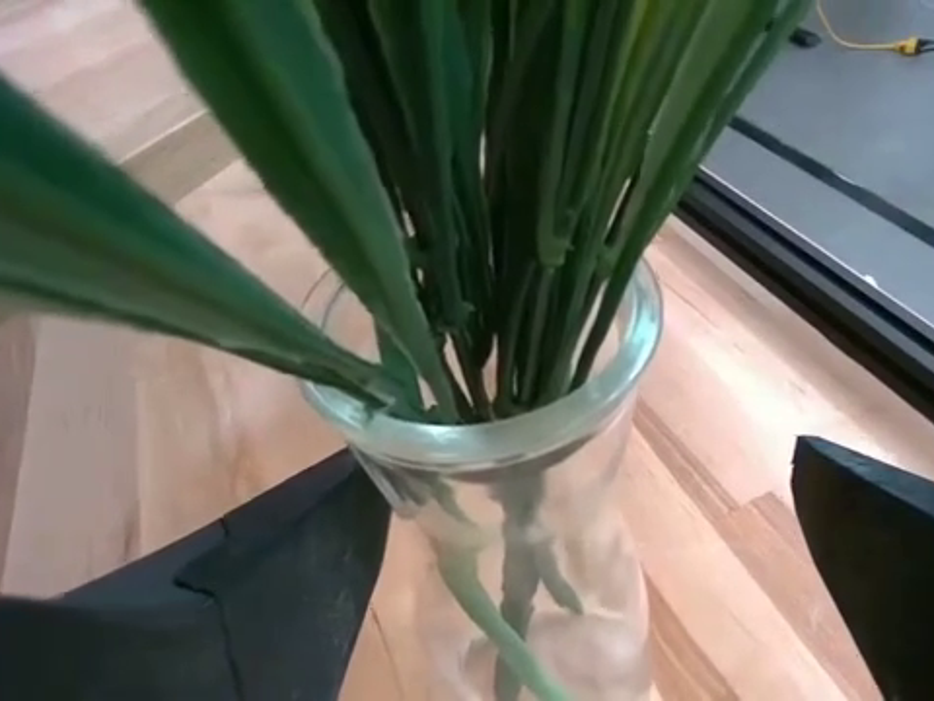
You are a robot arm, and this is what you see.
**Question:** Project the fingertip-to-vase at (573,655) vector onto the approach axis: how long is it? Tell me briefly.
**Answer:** 3.8 cm more.

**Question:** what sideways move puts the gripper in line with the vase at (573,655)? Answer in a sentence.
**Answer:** That's 0.2 cm to the left.

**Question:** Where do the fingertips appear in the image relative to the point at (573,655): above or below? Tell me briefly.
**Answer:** In the image, the fingertips are above the point at (573,655).

